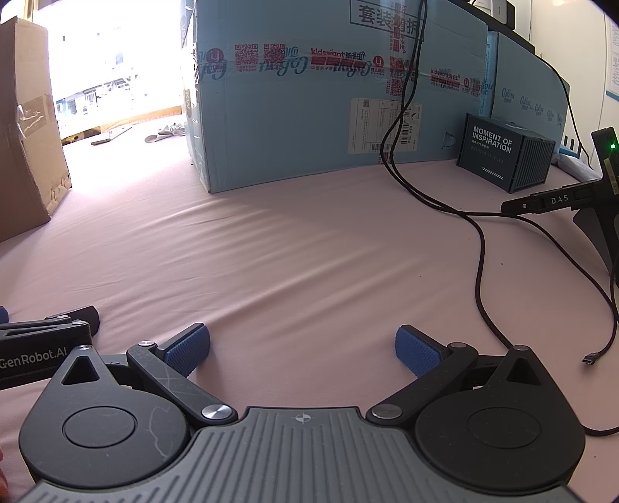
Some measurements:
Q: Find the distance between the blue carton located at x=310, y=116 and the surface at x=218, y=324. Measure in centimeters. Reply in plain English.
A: The real-world distance between the blue carton located at x=310, y=116 and the surface at x=218, y=324 is approximately 24.8 cm.
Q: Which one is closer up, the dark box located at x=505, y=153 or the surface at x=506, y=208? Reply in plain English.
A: For the dark box located at x=505, y=153 versus the surface at x=506, y=208, closer to the camera is the surface at x=506, y=208.
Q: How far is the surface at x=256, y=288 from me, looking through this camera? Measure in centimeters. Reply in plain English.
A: The depth at the surface at x=256, y=288 is 18.7 cm.
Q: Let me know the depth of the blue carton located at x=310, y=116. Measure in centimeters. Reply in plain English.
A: The blue carton located at x=310, y=116 lies at roughly 29.8 cm from the camera.
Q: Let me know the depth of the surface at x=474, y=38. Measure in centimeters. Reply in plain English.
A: Seen from the camera, the surface at x=474, y=38 lies at a depth of 31.4 cm.
